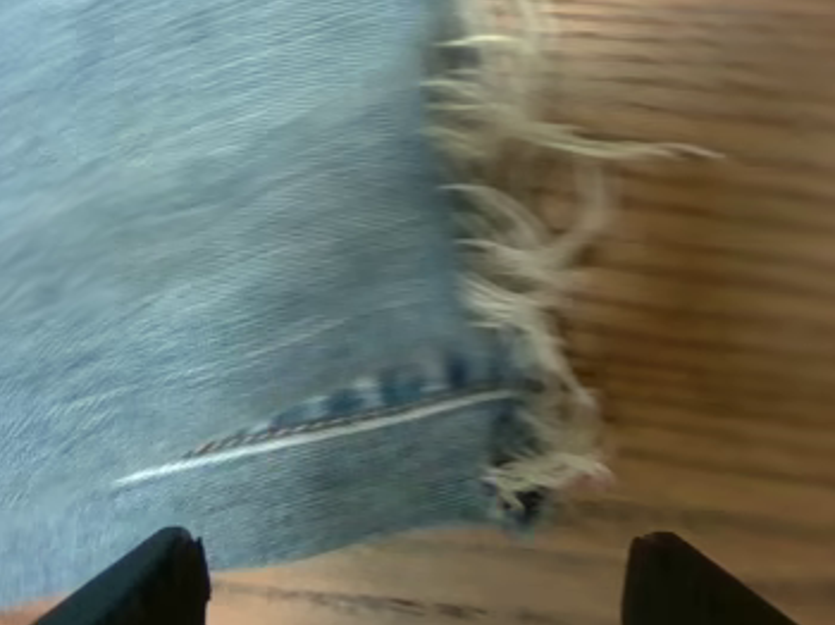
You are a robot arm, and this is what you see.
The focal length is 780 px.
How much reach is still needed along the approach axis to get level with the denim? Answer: 47 mm
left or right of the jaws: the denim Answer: left
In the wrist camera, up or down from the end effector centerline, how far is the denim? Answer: 11 mm up
